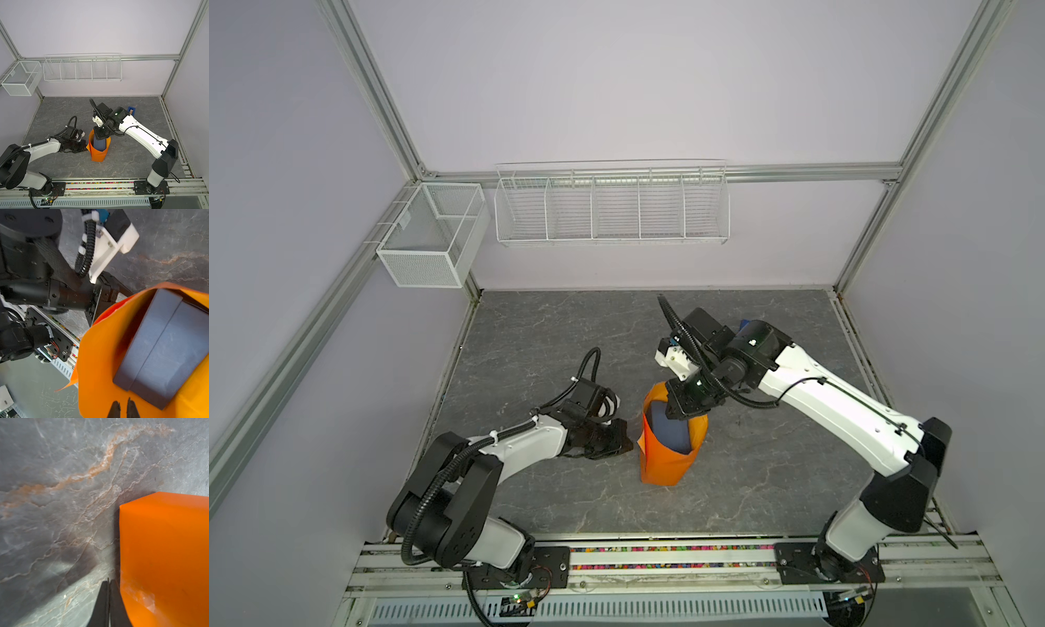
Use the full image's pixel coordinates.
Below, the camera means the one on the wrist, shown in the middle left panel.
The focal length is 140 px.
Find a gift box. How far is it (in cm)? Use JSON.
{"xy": [169, 349], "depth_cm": 14.8}
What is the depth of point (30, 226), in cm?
11.1
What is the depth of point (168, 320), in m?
0.14
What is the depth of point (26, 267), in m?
0.14
